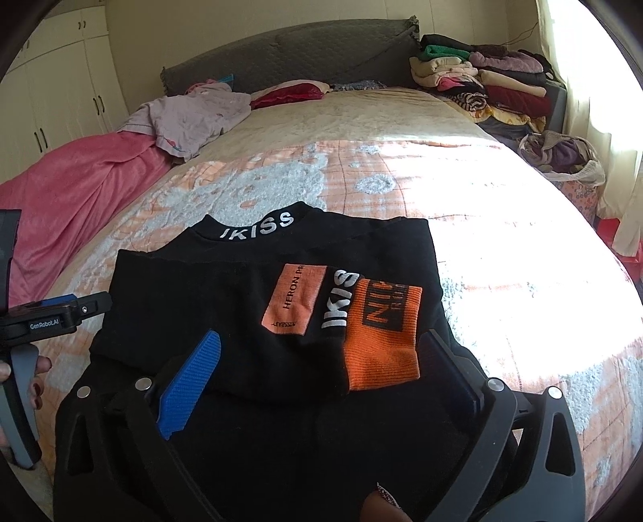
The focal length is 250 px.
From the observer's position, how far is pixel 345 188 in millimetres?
359

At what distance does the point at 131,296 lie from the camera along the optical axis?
21.8 centimetres

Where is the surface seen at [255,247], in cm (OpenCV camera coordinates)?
(-7.1, -1.7, 26.6)

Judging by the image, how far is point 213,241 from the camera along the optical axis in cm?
28.3

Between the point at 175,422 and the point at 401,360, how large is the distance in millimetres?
136

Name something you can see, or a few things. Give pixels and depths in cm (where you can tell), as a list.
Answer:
- grey headboard [302,52]: 132.8 cm
- wardrobe [60,88]

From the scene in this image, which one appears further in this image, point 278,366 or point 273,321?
point 273,321

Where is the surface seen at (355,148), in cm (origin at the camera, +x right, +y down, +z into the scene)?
(7.8, -24.7, 48.7)

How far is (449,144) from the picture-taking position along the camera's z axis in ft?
1.539

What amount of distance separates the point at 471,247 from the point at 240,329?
9.68 inches

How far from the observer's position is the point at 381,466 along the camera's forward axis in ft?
0.350

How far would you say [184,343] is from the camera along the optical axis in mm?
177

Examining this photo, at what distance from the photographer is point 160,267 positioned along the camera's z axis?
24.7 centimetres

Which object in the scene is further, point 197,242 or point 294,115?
point 294,115

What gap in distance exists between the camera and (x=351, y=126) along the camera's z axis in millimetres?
627

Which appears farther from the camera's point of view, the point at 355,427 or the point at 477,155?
the point at 477,155

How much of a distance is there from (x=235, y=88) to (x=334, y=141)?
1633 mm

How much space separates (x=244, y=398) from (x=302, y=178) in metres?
0.344
